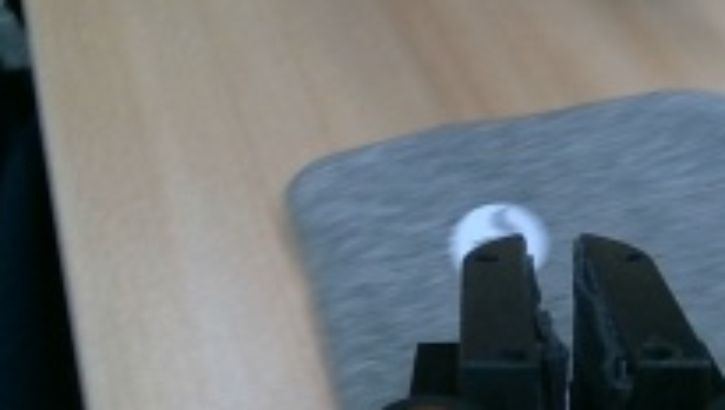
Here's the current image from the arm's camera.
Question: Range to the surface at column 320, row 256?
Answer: 155 mm

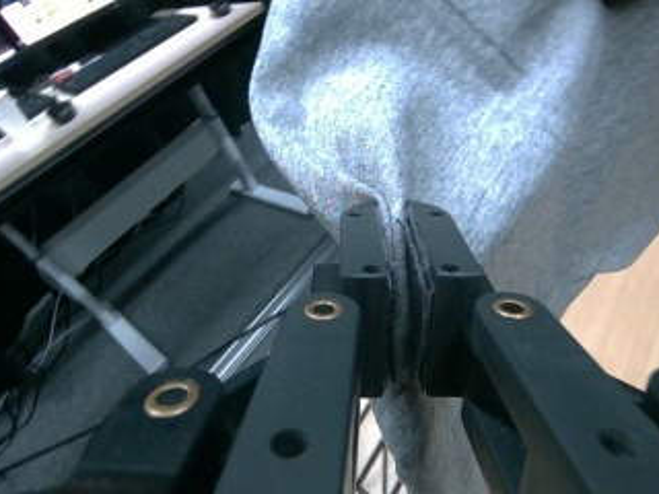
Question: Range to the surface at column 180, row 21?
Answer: 1384 mm

